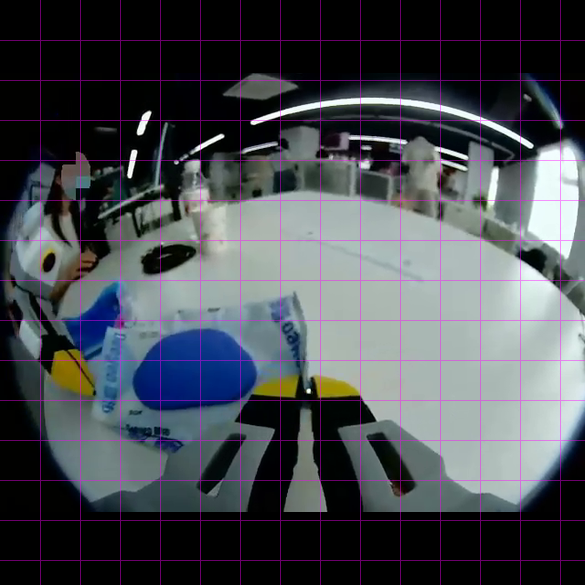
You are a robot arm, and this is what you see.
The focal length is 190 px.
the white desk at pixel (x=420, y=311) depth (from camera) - 19.2 cm
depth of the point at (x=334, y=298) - 21.2 cm
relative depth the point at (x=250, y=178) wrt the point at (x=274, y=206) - 367.3 cm
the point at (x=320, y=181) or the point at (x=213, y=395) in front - the point at (x=213, y=395)
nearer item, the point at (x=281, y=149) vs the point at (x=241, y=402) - the point at (x=241, y=402)
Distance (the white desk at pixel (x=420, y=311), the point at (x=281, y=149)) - 367.0 cm
